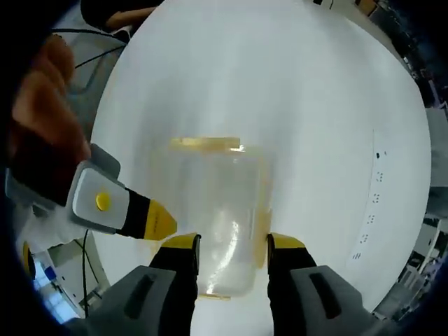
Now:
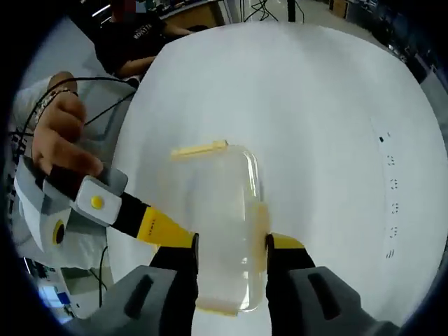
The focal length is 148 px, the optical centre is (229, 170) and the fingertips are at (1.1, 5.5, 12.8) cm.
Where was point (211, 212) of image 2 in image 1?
[213, 210]
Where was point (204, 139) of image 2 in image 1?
[202, 126]
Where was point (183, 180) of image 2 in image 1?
[181, 171]
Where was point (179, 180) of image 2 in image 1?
[176, 171]
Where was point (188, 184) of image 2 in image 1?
[187, 176]
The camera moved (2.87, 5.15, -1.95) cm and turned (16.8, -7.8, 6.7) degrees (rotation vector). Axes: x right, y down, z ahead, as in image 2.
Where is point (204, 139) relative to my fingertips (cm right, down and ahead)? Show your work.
In image 1: (202, 126)
Lens distortion: small
Without the rotation = (202, 126) rotated by (-16.8, 7.8, -6.7) degrees = (221, 173)
Parallax in y = 173 - 139 = 34 px
Pixels from centre = 173 - 170 = 3 px
Depth = (focal length * move down - pixels from centre * move ahead) / parallax = (148 * 5.15 - 3 * (-1.95)) / 34 = (762.2 - (-5.85)) / 34 = 768.05 / 34 = 22.6 cm
Right of the camera ≈ -4.0 cm
Down from the camera ≈ -4.8 cm
From the fingertips = (right, down, depth) - fingertips = (-4.0, -4.8, 22.6) - (1.1, 5.5, 12.8) = (-5.1, -10.3, 9.8) cm
Between the fingers? no
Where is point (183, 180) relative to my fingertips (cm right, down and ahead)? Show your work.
In image 1: (181, 171)
Lens distortion: small
Without the rotation = (181, 171) rotated by (-16.8, 7.8, -6.7) degrees = (204, 220)
Parallax in y = 220 - 180 = 40 px
Pixels from centre = 220 - 170 = 50 px
Depth = (focal length * move down - pixels from centre * move ahead) / parallax = (148 * 5.15 - 50 * (-1.95)) / 40 = (762.2 - (-97.5)) / 40 = 859.7 / 40 = 21.5 cm
Right of the camera ≈ -6.9 cm
Down from the camera ≈ 1.5 cm
From the fingertips = (right, down, depth) - fingertips = (-6.9, 1.5, 21.5) - (1.1, 5.5, 12.8) = (-8.0, -4.0, 8.7) cm
Between the fingers? no
